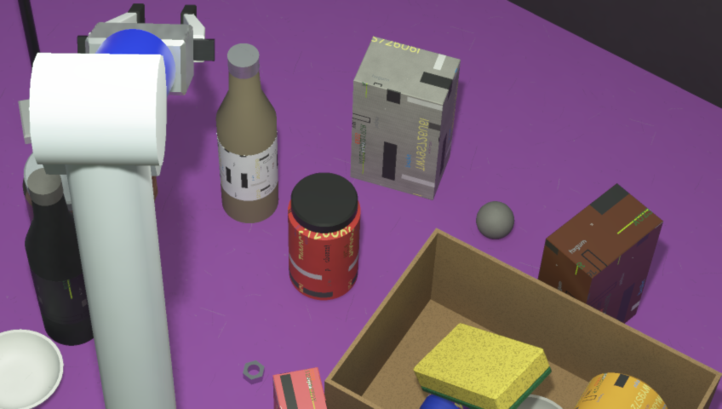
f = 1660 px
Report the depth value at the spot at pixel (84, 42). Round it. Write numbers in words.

One hundred thirty-five centimetres.

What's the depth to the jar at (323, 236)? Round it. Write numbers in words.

One hundred fifty-nine centimetres.

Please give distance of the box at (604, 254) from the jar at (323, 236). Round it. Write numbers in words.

Twenty-seven centimetres.

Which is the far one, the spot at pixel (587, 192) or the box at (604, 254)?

The spot at pixel (587, 192).

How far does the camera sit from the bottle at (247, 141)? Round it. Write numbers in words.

One hundred sixty-two centimetres.

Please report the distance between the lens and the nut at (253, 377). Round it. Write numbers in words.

One hundred sixty-one centimetres.

